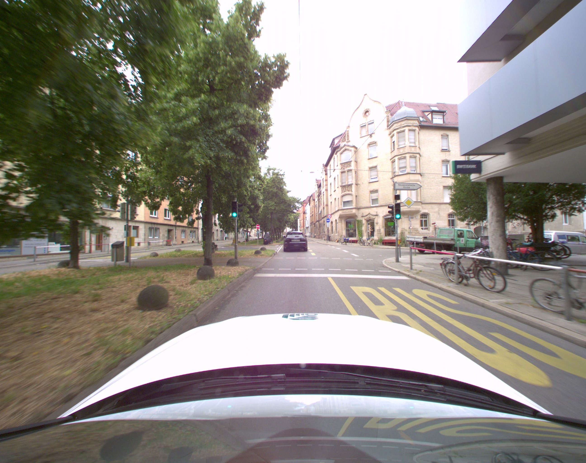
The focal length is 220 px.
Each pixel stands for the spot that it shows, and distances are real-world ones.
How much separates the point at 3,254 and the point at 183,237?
22.7 m

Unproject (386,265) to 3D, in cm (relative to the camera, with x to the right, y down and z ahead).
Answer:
(422, 165, 1034)

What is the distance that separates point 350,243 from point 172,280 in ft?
85.8

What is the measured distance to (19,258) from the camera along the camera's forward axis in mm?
14516

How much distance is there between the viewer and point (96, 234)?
323 cm

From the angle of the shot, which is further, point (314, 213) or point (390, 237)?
point (314, 213)

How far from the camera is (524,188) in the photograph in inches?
393

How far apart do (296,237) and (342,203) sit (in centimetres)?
1740

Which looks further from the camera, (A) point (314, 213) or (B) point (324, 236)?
(A) point (314, 213)

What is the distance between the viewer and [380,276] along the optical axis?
7893 mm

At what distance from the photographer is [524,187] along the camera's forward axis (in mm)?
9815

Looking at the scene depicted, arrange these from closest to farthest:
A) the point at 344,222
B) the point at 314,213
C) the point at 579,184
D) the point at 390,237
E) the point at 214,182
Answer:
the point at 214,182, the point at 579,184, the point at 390,237, the point at 344,222, the point at 314,213

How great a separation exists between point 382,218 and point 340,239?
21.6 ft

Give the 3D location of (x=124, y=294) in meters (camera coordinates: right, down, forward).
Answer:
(-3.65, 1.33, 4.64)

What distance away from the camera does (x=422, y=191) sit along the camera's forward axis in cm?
2752

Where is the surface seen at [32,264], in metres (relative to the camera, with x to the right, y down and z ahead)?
(-16.03, 2.04, 13.27)

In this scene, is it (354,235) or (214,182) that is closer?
(214,182)

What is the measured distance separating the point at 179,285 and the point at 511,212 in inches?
542

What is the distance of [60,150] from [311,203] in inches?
2781

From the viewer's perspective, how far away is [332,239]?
1493 inches

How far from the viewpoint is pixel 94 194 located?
345 cm

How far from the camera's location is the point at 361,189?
3131 centimetres

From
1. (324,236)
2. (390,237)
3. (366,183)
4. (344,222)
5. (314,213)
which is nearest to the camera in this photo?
(390,237)
